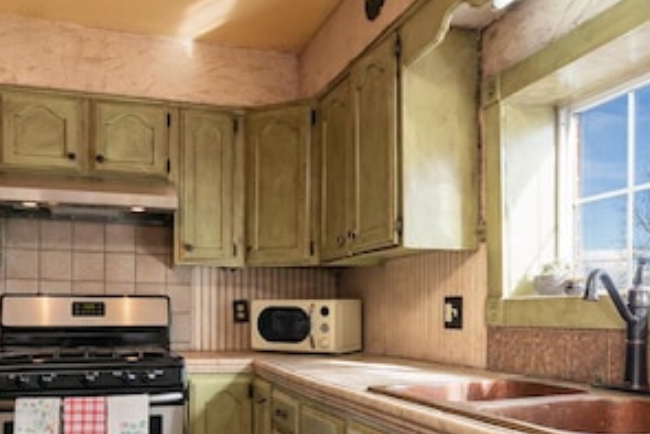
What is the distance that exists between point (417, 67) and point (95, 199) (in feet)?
4.70

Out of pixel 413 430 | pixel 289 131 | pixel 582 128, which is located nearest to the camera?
pixel 413 430

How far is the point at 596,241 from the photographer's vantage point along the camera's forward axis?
6.94 feet

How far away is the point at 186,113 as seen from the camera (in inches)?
127

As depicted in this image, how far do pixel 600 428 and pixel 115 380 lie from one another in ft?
5.84

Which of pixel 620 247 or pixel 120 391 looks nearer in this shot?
pixel 620 247

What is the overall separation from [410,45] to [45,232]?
198 cm

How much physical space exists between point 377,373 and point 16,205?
1.74 meters

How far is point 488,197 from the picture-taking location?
2259 millimetres

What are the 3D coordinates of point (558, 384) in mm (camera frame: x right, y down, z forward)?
(612, 443, 1731)

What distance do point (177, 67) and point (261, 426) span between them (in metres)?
1.84

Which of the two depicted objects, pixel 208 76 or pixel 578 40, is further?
pixel 208 76

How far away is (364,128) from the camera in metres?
2.59

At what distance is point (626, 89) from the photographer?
2.02m

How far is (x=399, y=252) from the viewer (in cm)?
254

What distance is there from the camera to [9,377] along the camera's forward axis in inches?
95.1

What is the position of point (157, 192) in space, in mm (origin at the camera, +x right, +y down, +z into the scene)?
(-728, -92, 2960)

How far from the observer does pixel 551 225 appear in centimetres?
221

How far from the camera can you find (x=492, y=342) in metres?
2.18

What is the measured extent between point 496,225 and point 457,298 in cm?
34

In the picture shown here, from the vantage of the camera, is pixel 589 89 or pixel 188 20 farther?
pixel 188 20

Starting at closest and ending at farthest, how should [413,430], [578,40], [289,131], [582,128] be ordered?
1. [413,430]
2. [578,40]
3. [582,128]
4. [289,131]

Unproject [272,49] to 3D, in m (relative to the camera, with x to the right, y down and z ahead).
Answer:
(-0.28, -0.84, 3.65)
